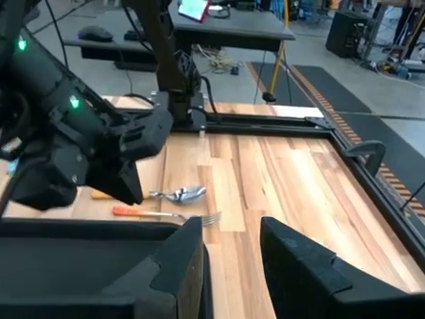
Check the distance from my fingertips to the spoon near x=180, y=195. Measure in cm. Digits only.
42.1
